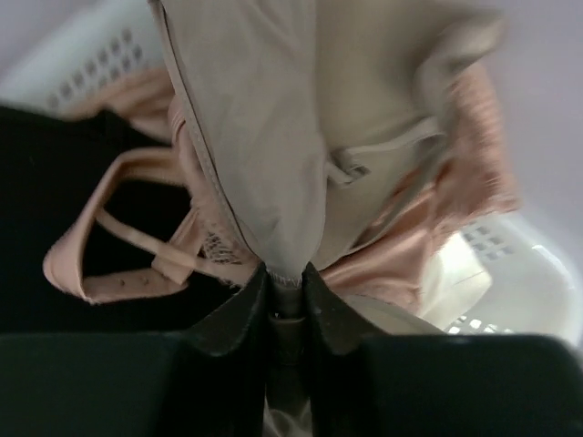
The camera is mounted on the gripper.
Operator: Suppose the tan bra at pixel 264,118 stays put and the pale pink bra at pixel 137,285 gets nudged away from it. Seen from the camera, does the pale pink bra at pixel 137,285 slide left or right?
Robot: left
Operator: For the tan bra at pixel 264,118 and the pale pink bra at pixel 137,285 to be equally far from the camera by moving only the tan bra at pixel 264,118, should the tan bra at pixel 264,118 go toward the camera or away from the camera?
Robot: away from the camera
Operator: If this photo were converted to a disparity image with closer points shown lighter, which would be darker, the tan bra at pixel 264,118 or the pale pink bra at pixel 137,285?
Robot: the pale pink bra
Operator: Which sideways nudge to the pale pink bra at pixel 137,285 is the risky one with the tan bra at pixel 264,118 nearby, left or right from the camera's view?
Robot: right
